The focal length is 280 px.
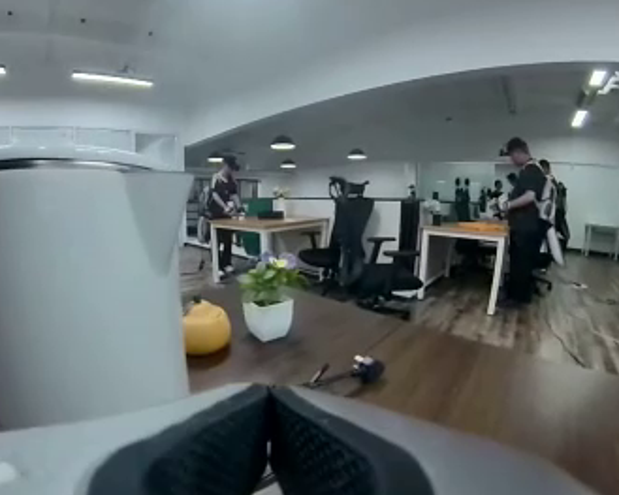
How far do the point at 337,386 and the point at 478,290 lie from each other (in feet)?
11.58

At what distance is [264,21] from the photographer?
360.8cm

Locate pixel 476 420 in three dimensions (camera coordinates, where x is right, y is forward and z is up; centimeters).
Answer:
(20.6, 29.4, -20.5)

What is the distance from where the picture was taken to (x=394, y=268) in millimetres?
2072

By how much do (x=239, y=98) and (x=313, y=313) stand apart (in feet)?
15.09

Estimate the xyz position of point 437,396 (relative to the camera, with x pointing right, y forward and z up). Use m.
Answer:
(0.173, 0.344, -0.195)

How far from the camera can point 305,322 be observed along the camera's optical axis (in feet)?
1.84

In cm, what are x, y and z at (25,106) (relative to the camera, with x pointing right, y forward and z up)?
(-467.8, 310.6, 243.1)

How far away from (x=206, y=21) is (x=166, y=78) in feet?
6.43

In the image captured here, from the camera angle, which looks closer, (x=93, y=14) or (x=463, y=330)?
(x=463, y=330)

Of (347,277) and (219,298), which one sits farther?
(347,277)

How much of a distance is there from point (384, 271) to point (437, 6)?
2623mm

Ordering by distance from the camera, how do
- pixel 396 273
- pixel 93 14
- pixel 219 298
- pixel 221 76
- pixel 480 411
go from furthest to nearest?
pixel 221 76, pixel 93 14, pixel 396 273, pixel 219 298, pixel 480 411

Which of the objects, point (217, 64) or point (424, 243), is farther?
point (217, 64)

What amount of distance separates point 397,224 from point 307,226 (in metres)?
0.95

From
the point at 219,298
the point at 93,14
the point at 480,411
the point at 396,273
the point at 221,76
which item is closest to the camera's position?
the point at 480,411

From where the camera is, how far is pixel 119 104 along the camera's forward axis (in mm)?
4341

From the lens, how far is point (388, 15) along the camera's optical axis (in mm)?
2553

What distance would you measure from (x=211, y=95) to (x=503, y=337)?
5598 millimetres

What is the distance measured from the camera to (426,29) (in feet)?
7.73

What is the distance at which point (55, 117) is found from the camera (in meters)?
3.55

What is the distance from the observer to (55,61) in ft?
10.62

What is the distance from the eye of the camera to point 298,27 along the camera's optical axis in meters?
3.28
